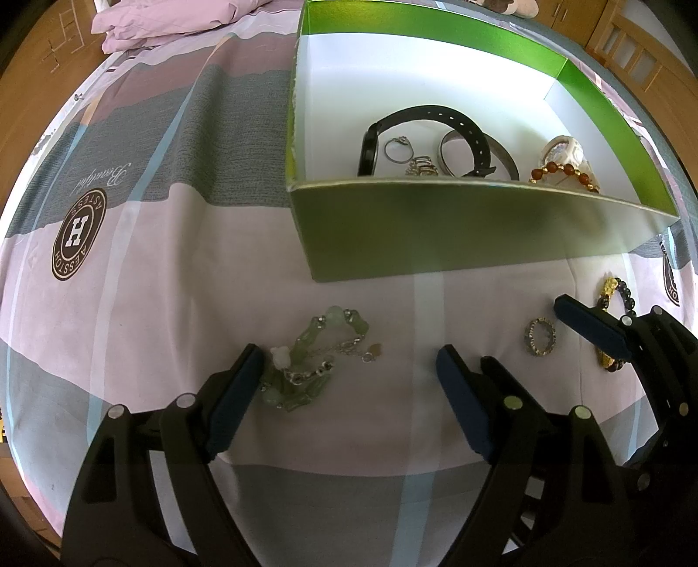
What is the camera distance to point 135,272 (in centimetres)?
11.9

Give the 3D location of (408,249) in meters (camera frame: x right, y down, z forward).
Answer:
(0.022, -0.010, 0.096)

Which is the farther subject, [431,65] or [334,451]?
[431,65]

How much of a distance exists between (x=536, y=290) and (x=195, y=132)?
0.23m

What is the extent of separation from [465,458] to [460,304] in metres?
0.08

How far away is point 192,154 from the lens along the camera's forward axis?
0.425ft

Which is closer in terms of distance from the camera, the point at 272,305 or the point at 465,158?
the point at 272,305

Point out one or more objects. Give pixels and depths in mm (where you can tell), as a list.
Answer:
- amber bead bracelet (566, 169)
- green box (436, 227): 80 mm
- pale green jade bracelet (318, 353)
- black watch (419, 131): 157 mm

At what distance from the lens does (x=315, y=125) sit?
15.5cm

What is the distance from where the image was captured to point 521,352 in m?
0.11

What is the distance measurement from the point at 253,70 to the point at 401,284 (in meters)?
0.24

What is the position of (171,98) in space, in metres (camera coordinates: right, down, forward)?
(-0.173, -0.174, 0.174)

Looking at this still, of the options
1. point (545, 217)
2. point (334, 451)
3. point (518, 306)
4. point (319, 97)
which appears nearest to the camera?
point (545, 217)

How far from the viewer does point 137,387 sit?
9.9 centimetres

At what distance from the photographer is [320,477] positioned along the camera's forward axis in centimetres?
9.4

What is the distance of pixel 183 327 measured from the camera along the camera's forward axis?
0.10 meters

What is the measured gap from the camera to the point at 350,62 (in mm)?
177

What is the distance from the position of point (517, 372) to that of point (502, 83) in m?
0.27
